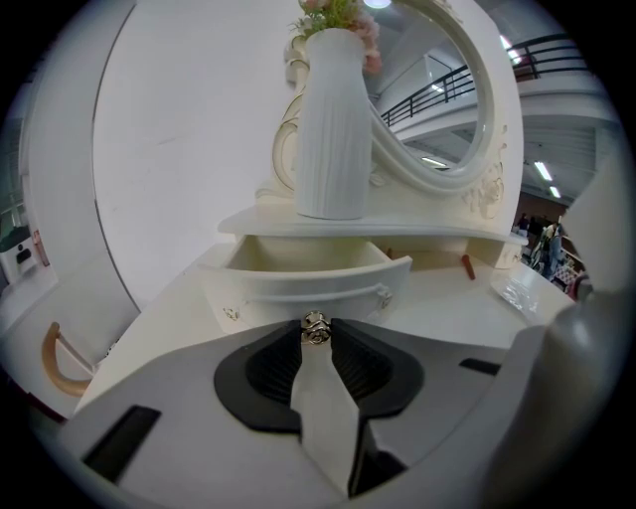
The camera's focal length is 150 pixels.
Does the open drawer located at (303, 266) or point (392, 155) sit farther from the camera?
Point (392, 155) is further.
